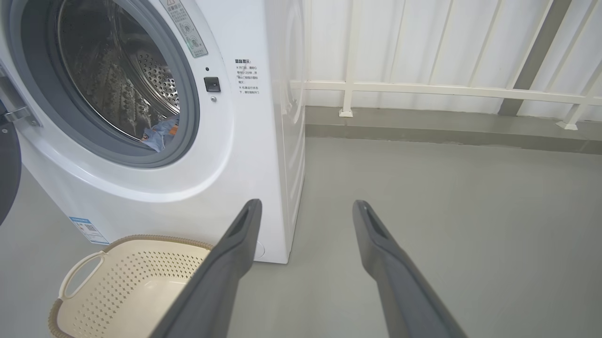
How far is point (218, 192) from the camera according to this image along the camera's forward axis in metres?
0.471

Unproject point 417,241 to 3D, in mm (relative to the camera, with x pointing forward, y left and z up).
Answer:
(681, -354, -162)

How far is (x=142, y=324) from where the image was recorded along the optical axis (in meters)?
0.524

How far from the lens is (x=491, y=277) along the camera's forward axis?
58.4cm

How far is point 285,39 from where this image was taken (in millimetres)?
390

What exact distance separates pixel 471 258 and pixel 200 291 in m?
0.783

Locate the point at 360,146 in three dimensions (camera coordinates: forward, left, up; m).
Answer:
(1.143, -0.307, 0.203)

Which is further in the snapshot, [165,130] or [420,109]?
[420,109]

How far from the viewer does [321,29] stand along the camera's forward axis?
1.086 metres

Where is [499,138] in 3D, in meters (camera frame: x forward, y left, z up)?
(1.108, -0.995, 0.244)

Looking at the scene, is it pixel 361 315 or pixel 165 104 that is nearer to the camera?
pixel 361 315

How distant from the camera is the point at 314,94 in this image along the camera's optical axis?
131.9cm

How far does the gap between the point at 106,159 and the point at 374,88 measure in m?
1.144

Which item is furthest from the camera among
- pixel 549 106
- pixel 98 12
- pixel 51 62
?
pixel 549 106

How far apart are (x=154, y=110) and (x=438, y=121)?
1.270 metres

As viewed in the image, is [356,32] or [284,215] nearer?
[284,215]

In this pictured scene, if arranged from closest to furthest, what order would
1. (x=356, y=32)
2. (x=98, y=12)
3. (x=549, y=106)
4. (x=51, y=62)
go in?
(x=51, y=62)
(x=98, y=12)
(x=356, y=32)
(x=549, y=106)

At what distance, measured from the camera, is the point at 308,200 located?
84.0 centimetres

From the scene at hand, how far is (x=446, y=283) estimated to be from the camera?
0.578 meters

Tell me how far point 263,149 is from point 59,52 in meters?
0.456

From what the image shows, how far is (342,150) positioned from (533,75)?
1.028 m

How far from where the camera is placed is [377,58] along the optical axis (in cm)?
113.7

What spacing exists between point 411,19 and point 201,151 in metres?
1.132
